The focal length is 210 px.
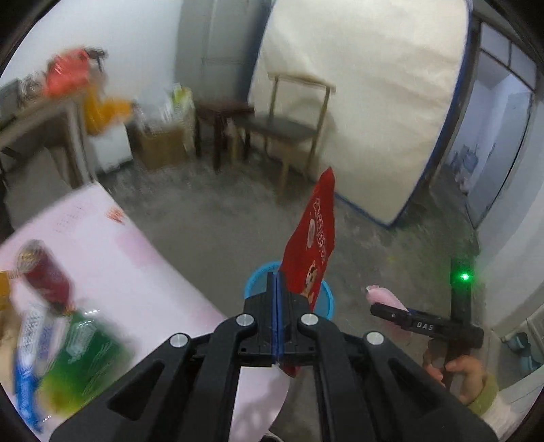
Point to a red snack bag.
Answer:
(311,252)

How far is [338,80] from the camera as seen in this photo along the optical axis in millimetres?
1013

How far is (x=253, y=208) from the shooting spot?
3.731 feet

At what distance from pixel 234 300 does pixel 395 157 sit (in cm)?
111.9

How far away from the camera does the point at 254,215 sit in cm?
109.8

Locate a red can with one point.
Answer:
(44,275)

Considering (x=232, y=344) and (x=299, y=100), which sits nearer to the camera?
(x=232, y=344)

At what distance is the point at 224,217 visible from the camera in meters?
1.045

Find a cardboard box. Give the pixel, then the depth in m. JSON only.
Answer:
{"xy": [163, 146], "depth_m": 1.205}

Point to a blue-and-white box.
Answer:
(27, 357)

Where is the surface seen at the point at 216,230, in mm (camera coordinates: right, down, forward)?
(-268, 5, 975)

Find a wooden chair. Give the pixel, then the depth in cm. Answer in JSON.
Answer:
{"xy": [292, 126], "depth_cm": 107.0}

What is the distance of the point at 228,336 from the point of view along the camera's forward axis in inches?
2.78

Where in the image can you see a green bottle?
(82, 360)

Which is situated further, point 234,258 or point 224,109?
point 224,109

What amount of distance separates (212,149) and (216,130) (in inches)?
18.20

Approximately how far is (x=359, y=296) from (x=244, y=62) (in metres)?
1.891

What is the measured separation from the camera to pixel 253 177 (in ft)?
4.497

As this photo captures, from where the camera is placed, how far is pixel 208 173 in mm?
1324

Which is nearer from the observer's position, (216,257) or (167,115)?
(216,257)

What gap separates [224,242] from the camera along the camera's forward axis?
0.930 metres

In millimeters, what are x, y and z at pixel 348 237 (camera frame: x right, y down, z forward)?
(417, 46, 1091)

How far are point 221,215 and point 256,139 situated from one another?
0.853 meters
